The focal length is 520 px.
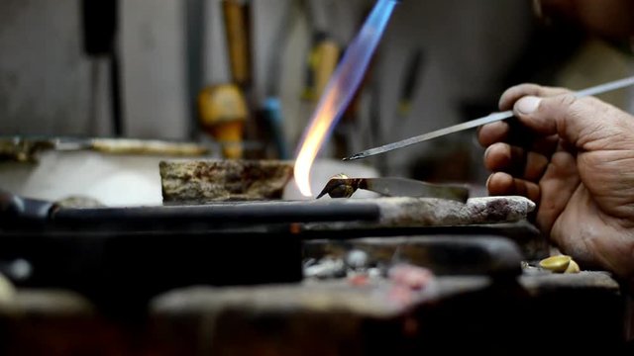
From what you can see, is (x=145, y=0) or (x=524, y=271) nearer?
(x=524, y=271)

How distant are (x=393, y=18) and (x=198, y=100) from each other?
2203 mm

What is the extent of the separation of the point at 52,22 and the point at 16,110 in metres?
0.49

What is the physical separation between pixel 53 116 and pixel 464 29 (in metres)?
3.59

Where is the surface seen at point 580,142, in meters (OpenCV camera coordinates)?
(0.73, -0.10, 1.43)

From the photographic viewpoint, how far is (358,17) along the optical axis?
4305 millimetres

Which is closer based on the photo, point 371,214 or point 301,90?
point 371,214

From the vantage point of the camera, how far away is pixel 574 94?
4.85ft

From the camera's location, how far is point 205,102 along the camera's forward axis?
2.90 m

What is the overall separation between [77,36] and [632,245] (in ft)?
8.70

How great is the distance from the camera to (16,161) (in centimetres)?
186

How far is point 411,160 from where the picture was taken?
15.2 ft

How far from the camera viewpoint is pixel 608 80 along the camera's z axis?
12.1ft

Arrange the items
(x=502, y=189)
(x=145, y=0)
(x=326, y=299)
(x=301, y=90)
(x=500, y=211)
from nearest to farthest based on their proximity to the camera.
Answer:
1. (x=326, y=299)
2. (x=500, y=211)
3. (x=502, y=189)
4. (x=145, y=0)
5. (x=301, y=90)

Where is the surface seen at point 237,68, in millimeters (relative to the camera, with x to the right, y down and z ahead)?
(-512, -703, 3334)

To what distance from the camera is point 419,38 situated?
4613mm

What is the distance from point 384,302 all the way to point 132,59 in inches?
106

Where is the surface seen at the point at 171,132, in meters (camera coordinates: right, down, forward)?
(-0.89, -0.28, 3.19)

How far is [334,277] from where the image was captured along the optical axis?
1.07 meters

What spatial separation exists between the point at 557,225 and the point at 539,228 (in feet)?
0.17

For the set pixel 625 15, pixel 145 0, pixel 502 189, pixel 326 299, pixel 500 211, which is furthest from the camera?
pixel 145 0

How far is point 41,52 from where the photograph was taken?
8.40 feet

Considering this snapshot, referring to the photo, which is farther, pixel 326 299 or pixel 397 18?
pixel 397 18
